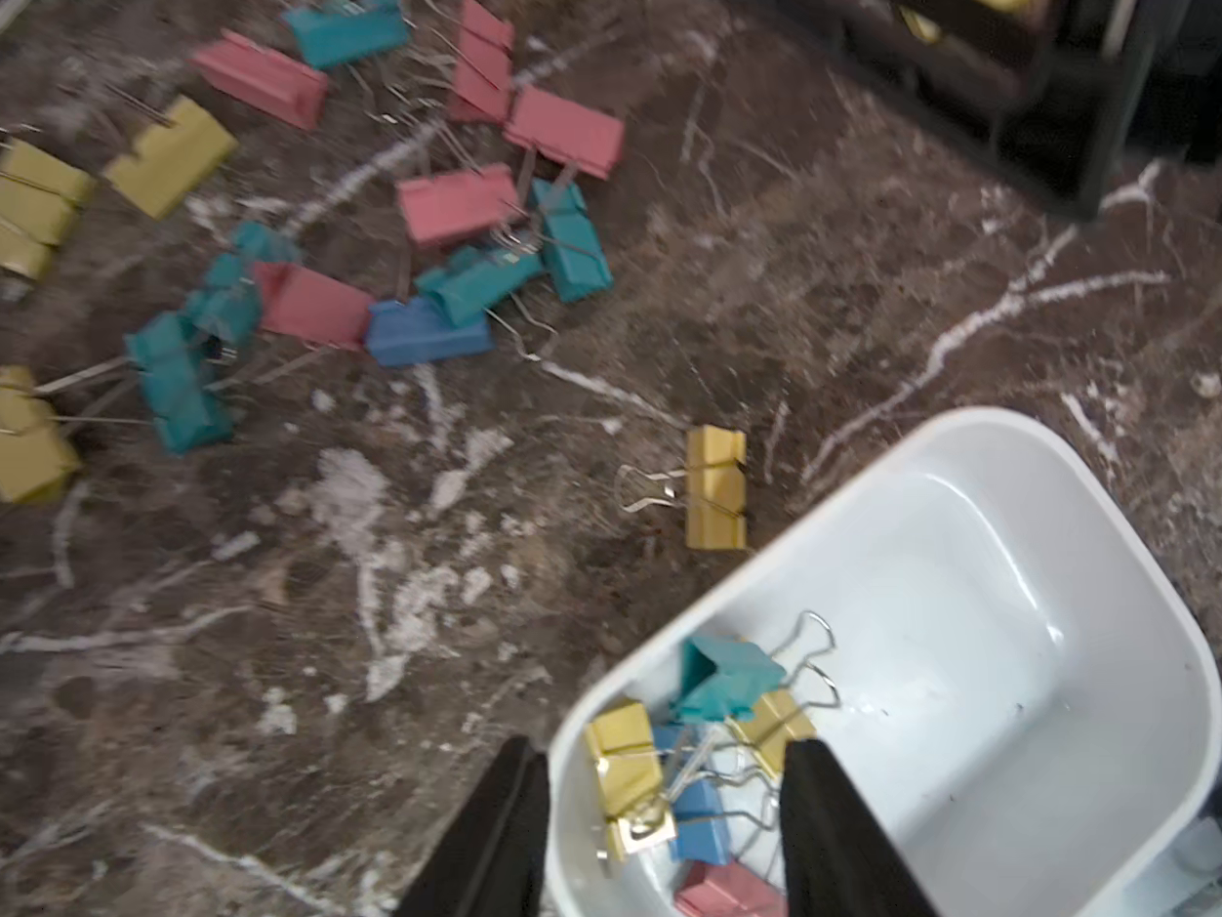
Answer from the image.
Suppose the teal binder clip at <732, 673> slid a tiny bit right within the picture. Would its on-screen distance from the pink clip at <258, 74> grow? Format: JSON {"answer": "yes"}
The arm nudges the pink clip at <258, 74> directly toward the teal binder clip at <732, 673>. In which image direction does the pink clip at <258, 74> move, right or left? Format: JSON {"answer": "right"}
